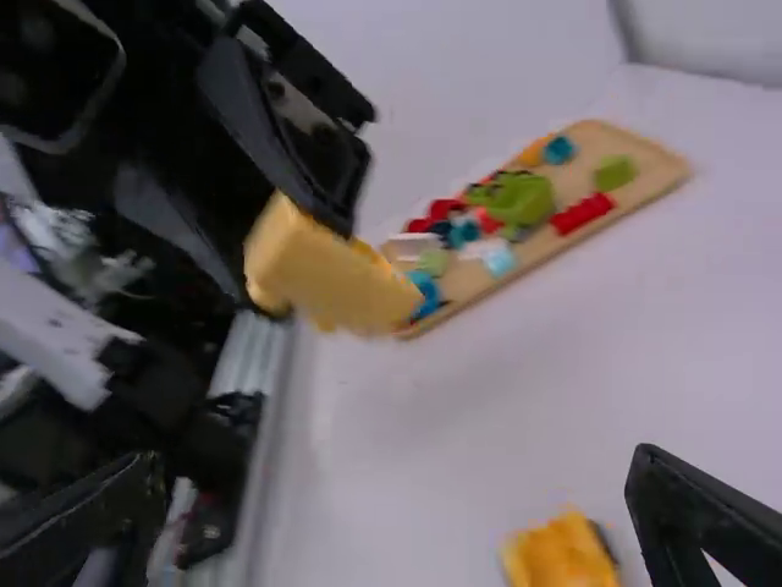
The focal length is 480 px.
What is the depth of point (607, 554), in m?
0.274
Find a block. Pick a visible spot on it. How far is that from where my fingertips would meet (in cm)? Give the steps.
Where the fingertips would meet: at (395, 474), depth ≈ 9.5 cm
Block: at (615, 171), depth ≈ 53.4 cm
Forward = object depth - fingertip depth = 53.4 - 9.5 = 43.9 cm
Right of the fingertips ≈ 24.9 cm
Down from the fingertips ≈ -17.7 cm
Total distance = √(forward² + right² + down²) = √(43.9² + 24.9² + (-17.7)²) = 53.5 cm
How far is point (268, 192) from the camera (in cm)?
18.3
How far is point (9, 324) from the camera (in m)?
0.372
